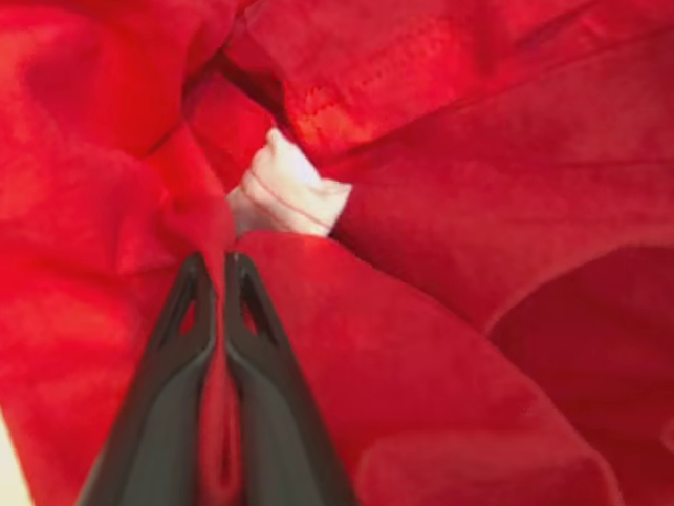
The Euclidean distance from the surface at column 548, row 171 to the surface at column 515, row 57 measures 2.7 centimeters.
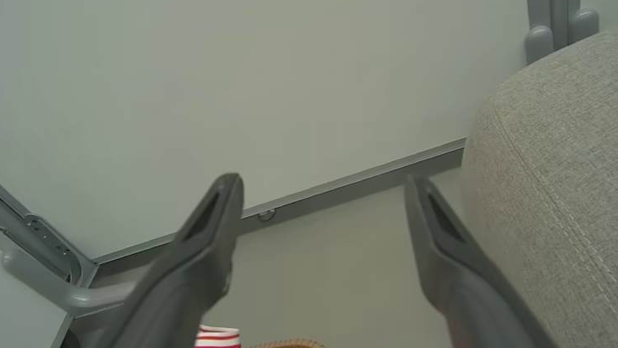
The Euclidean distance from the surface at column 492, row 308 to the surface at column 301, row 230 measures 74.1 centimeters.
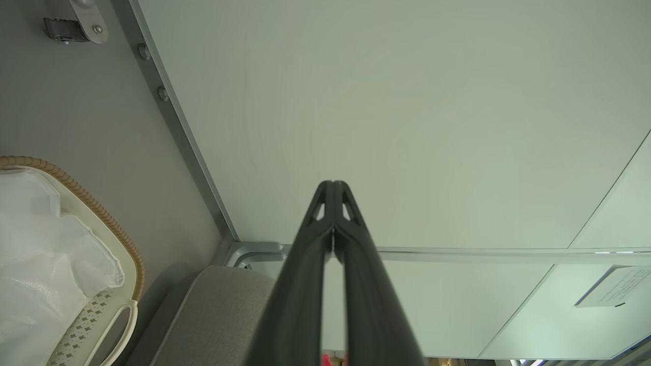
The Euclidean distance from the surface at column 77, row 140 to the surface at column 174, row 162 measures 25.5 centimeters.
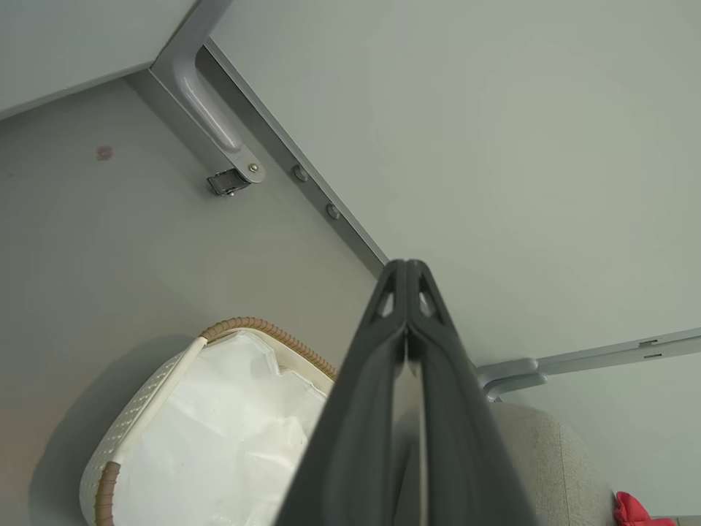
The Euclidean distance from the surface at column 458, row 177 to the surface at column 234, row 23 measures 42.5 centimeters.
